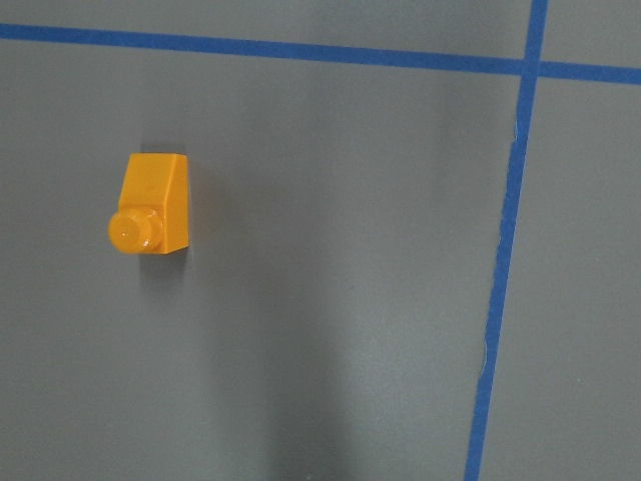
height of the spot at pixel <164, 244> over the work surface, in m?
~0.036 meters
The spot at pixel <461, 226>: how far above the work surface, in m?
~0.000 meters
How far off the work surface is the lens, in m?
~0.314 meters
